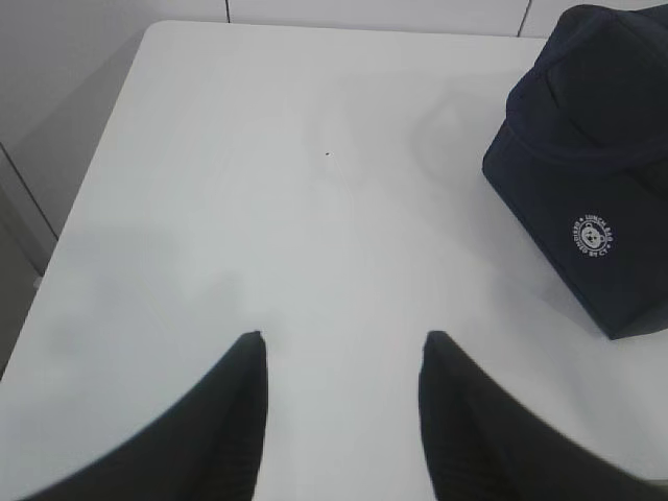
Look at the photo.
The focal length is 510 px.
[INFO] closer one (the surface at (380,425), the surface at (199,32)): the surface at (380,425)
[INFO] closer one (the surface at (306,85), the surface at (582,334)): the surface at (582,334)
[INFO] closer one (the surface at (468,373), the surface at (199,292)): the surface at (468,373)
